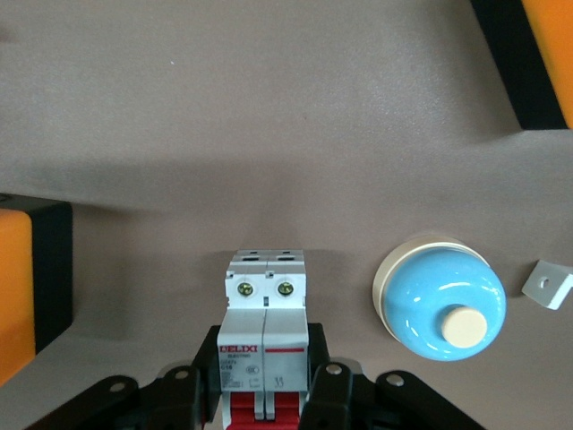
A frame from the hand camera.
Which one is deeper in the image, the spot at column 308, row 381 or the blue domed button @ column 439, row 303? blue domed button @ column 439, row 303
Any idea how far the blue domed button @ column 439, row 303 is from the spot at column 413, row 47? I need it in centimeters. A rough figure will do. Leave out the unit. 12
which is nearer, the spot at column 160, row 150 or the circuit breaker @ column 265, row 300 circuit breaker @ column 265, row 300
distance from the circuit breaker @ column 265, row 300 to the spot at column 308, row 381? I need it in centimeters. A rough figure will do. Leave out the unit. 4
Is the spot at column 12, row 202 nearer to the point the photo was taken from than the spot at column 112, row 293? yes
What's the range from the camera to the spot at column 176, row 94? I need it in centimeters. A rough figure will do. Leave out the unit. 18
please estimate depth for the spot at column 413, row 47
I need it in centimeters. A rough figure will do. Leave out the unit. 17
